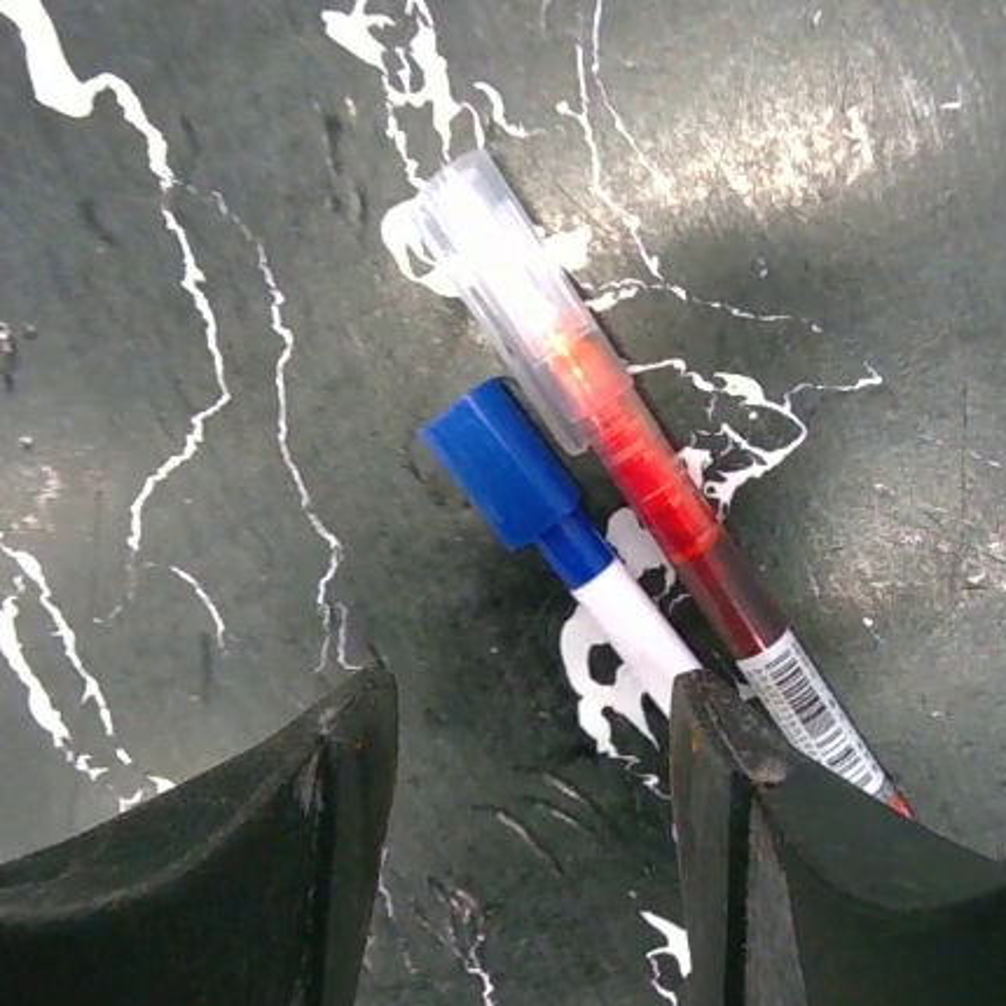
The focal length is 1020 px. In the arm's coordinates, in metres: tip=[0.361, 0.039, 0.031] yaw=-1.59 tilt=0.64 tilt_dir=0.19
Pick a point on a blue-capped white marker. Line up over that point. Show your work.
Blue-capped white marker: at (487, 443)
Going straight down, the gripper lands at: (551, 650)
Error right in the image ≈ -0.007 m
Error up in the image ≈ 0.036 m
Image right, in the arm's axes = (cos(yaw), sin(yaw)) = (cos(-1.59), sin(-1.59)) = (-0.019, -1.000)
Image up, in the arm's axes = (-sin(yaw), cos(yaw)) = (1.000, -0.019)
Move = error right · image right + error up · image up = -0.007 · (-0.019, -1.000) + 0.036 · (1.000, -0.019) = (0.036, 0.006) m
Goal = tip + move = (0.361, 0.039) + (0.036, 0.006) = (0.397, 0.045) m
Distance to move = √(0.036² + 0.006²) = 0.036 m
Lined up before the move (within 0.02 m)? 0.036 ≥ 0.02, so no
